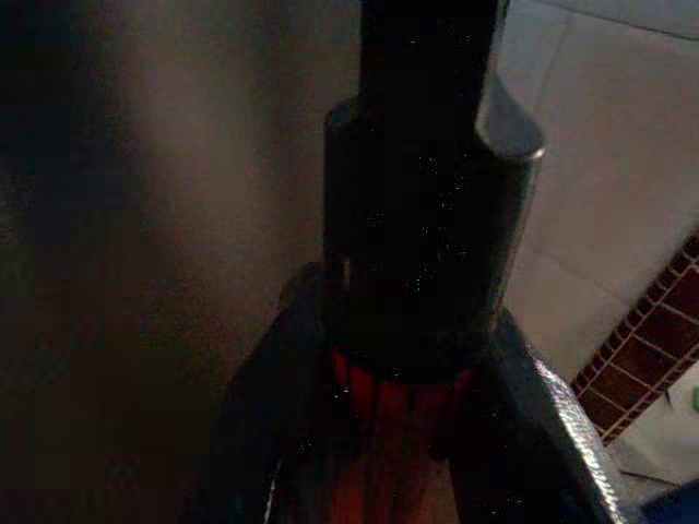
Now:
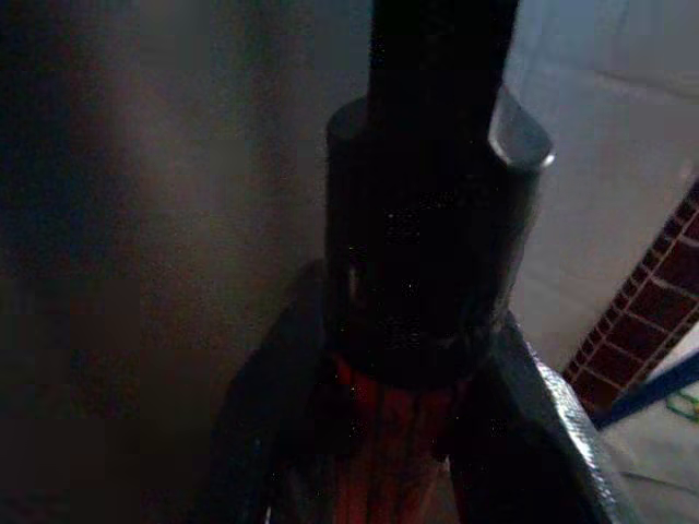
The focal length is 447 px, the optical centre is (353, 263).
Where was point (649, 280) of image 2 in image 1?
[690, 268]
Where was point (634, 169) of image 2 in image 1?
[681, 144]
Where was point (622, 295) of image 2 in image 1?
[657, 285]
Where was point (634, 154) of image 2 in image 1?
[682, 126]
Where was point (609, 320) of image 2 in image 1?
[641, 312]
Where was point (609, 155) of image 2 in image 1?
[653, 127]
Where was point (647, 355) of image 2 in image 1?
[681, 353]
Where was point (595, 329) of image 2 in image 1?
[624, 322]
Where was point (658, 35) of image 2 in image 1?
out of view
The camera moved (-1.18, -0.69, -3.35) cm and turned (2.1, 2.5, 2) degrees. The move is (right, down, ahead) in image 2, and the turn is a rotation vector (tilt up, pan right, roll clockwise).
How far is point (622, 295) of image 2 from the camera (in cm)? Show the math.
Match in image 1: (657, 285)
Lens distortion: small
Without the rotation = (657, 285) rotated by (-2.1, -2.5, -2) degrees = (631, 291)
Shift in x = 631 - 622 = 9 px, too small to triangulate
Estimated depth ≈ 47.5 cm
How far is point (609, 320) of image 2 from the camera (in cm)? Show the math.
Match in image 1: (641, 312)
Lens distortion: small
Without the rotation = (641, 312) rotated by (-2.1, -2.5, -2) degrees = (617, 318)
Shift in x = 617 - 609 = 8 px, too small to triangulate
Estimated depth ≈ 49.7 cm
